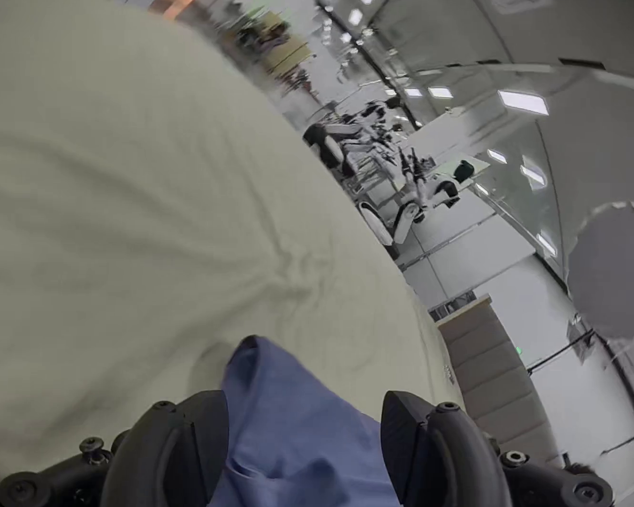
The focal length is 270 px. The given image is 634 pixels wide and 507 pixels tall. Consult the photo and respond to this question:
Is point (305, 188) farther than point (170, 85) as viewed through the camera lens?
Yes

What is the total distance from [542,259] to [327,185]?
955.0 centimetres

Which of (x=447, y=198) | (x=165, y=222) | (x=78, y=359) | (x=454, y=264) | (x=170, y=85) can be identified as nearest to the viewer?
(x=78, y=359)

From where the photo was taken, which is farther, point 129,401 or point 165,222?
point 165,222

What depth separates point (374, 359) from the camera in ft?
1.35

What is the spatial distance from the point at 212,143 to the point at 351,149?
5.16 metres

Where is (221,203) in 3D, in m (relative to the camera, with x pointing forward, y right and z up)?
(0.292, -0.107, 0.058)

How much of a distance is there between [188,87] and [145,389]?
50.3 cm

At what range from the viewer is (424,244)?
3.96 meters

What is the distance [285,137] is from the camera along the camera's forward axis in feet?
2.58

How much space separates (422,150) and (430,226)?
2.62 meters

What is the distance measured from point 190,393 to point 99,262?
102 millimetres

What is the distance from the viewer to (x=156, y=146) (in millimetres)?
246

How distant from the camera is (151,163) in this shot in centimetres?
22.5

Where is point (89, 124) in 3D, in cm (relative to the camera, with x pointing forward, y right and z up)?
(17.5, -20.7, 12.6)

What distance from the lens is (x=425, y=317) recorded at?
48.92 inches

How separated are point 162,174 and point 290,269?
0.19 m

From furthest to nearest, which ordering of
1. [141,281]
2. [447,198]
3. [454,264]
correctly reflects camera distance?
[454,264] → [447,198] → [141,281]

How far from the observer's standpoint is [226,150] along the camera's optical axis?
1.253 ft

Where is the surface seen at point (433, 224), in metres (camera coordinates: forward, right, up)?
(4.156, 1.885, 0.498)

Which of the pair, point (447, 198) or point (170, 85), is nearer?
point (170, 85)

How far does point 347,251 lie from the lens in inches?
24.34

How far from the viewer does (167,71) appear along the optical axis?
371 millimetres
